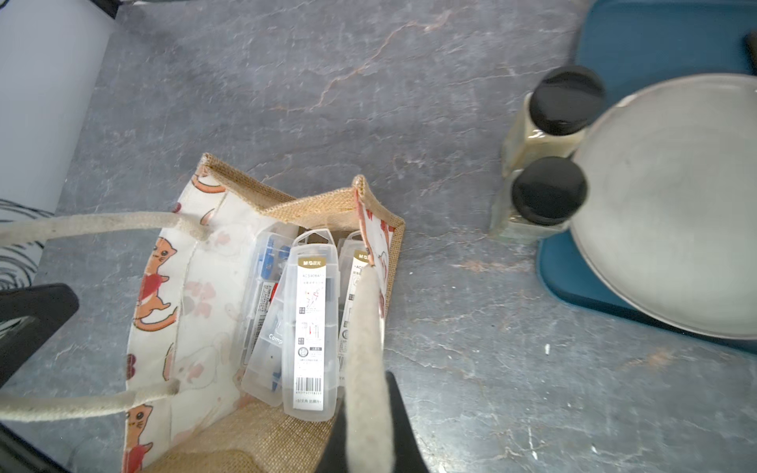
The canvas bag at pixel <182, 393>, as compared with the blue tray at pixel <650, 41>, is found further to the left in the image.
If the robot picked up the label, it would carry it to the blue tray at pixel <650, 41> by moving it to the right in the frame.
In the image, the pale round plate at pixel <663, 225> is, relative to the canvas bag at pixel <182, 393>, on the right.
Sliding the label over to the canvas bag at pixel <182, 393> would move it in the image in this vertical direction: down.
